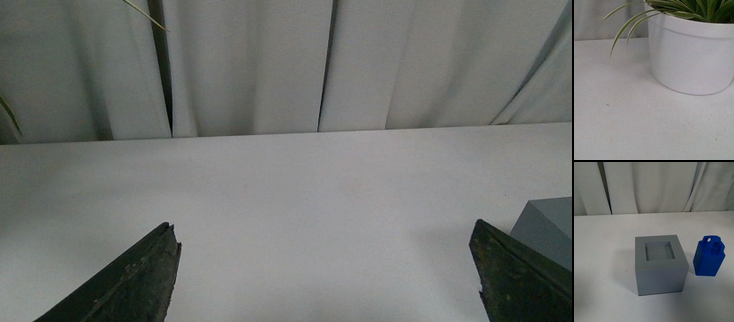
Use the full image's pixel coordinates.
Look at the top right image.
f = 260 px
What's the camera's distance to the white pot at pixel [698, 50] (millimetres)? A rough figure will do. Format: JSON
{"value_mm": 370}
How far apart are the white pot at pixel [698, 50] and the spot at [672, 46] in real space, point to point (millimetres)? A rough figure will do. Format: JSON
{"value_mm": 36}
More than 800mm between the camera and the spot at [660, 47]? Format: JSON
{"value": false}
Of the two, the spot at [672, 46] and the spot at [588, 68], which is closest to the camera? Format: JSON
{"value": "spot at [672, 46]"}
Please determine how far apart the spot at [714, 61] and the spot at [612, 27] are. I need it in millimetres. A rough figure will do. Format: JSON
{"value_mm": 263}
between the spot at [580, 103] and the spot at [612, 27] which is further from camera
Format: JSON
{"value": "spot at [612, 27]"}
